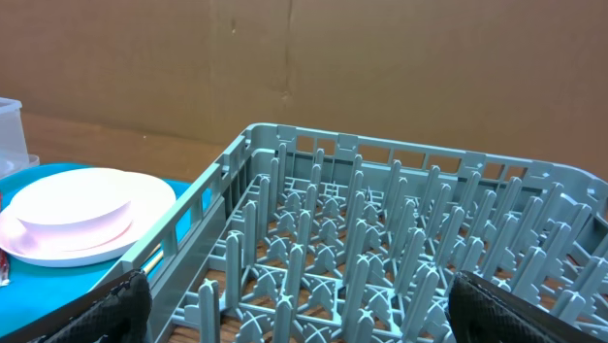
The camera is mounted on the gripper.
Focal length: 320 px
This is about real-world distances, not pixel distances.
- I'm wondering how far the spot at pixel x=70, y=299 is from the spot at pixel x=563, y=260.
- Around 542 millimetres
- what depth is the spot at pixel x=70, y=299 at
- Around 282 millimetres
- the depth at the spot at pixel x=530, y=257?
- Around 276 millimetres
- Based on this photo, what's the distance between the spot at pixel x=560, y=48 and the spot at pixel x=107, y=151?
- Around 771 millimetres
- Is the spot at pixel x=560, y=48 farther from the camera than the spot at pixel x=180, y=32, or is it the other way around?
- The spot at pixel x=180, y=32
